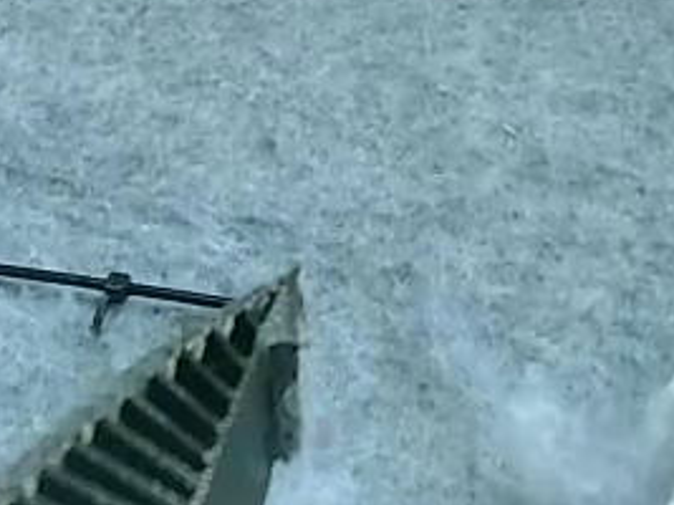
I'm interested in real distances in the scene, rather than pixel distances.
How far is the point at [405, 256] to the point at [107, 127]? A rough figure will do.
Around 7 centimetres
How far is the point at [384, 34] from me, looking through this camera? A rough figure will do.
Around 25 centimetres
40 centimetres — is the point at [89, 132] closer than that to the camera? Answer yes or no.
Yes
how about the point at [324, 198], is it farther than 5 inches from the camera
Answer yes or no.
Yes
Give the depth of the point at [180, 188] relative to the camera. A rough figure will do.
Around 23 centimetres
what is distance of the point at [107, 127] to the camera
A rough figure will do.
Around 24 centimetres
